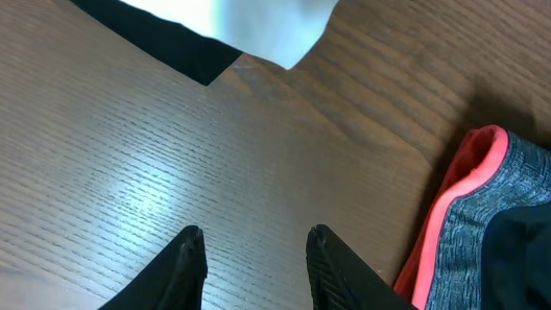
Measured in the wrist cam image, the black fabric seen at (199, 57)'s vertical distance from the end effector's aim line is 1.3 cm up.
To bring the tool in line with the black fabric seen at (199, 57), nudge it left.
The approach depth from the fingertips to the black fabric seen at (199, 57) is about 14.4 cm.
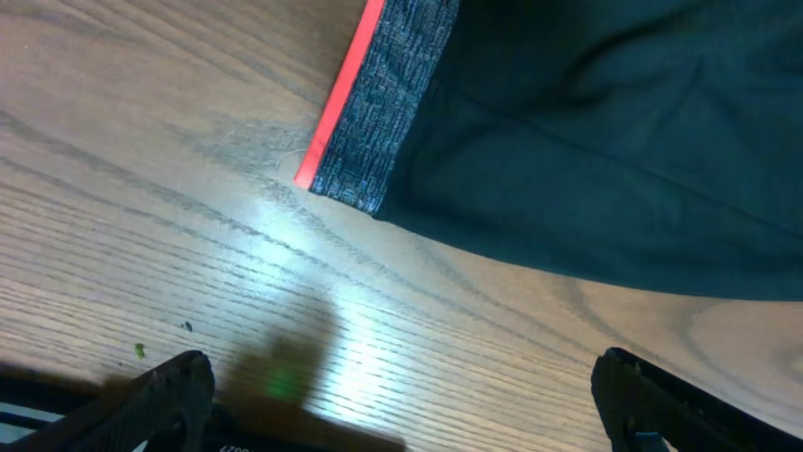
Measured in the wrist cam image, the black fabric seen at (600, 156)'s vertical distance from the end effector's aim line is 0.4 cm up.
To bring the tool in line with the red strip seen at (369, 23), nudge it left.
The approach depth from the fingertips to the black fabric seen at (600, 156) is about 16.3 cm.
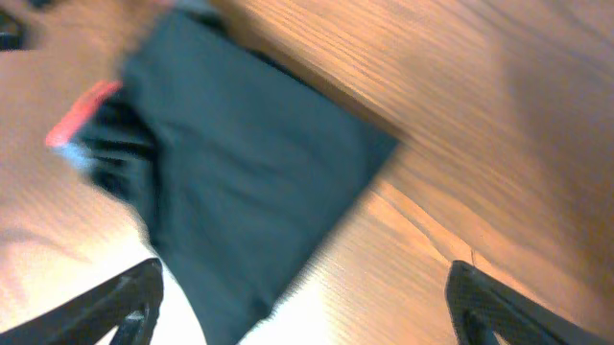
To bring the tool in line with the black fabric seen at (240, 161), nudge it left.
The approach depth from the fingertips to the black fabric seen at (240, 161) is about 15.3 cm.
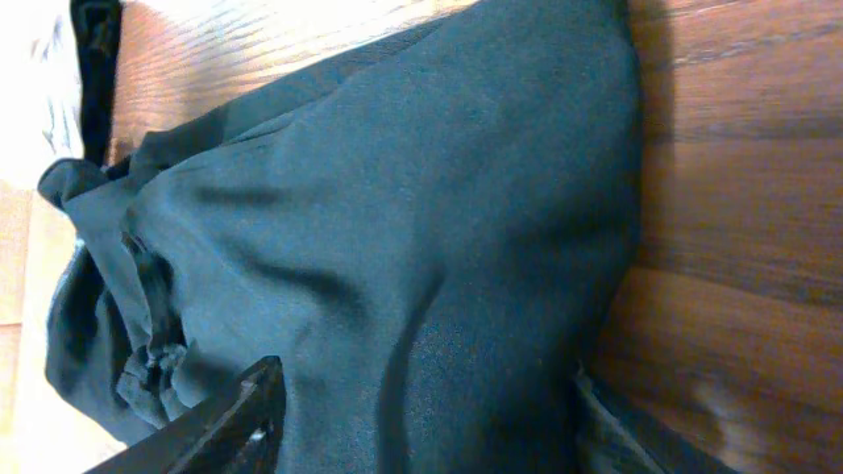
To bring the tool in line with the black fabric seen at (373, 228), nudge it left.
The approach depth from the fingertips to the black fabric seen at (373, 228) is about 4.5 cm.
